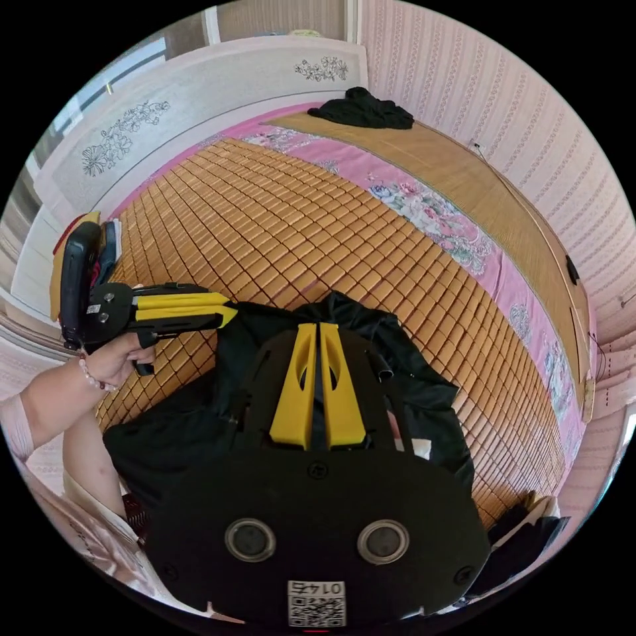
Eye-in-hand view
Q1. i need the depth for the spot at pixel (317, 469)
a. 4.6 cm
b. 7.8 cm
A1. a. 4.6 cm

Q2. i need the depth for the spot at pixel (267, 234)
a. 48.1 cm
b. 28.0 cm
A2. b. 28.0 cm

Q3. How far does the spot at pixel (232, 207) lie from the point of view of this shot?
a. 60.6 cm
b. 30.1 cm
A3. b. 30.1 cm

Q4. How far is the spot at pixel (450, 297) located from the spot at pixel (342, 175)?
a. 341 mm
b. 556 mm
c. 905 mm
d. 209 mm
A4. a. 341 mm

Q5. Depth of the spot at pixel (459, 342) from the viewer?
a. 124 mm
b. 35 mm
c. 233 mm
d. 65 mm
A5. c. 233 mm

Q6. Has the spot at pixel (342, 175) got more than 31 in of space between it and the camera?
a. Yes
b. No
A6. b. No

